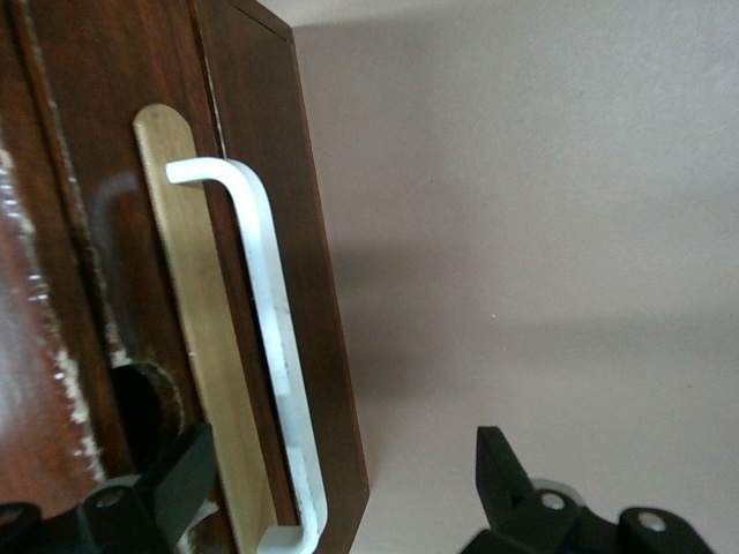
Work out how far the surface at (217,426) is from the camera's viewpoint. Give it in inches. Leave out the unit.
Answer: 6.7
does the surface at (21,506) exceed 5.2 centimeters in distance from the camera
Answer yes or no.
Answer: yes
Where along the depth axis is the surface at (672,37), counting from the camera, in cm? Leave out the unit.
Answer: 24.1
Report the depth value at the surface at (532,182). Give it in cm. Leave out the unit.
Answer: 27.5
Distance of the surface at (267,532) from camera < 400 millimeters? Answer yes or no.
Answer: yes
